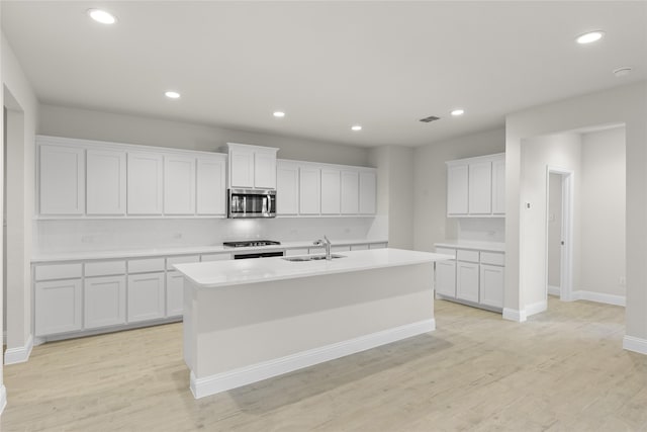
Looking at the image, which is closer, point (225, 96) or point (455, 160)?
point (225, 96)

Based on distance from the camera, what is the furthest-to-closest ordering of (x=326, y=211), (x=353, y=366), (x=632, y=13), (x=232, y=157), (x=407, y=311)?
1. (x=326, y=211)
2. (x=232, y=157)
3. (x=407, y=311)
4. (x=353, y=366)
5. (x=632, y=13)

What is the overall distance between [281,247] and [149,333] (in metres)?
2.07

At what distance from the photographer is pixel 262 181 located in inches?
217

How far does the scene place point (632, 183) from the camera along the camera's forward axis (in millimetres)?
3648

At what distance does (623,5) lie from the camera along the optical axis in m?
2.31

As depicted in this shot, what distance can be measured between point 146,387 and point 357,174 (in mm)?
4853

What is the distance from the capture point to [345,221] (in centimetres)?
704

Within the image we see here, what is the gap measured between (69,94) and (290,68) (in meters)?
2.64

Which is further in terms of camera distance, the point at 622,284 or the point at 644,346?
the point at 622,284

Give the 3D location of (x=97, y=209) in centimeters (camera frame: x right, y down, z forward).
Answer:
(-276, -7, 443)

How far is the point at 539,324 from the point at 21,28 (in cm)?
594

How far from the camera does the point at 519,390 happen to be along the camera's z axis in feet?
9.44

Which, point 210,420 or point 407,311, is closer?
point 210,420

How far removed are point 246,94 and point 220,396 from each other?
9.89ft

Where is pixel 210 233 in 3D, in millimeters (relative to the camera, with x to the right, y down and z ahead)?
(-1711, 261, 5508)

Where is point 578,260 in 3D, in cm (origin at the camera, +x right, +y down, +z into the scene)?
(418, 73, 593)

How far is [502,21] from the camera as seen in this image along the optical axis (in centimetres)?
250

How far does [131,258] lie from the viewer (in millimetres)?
4340

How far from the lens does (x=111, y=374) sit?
10.4 feet

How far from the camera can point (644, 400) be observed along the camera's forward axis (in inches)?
107

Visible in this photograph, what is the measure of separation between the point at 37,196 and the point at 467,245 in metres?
5.75

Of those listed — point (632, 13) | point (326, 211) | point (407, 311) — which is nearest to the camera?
point (632, 13)
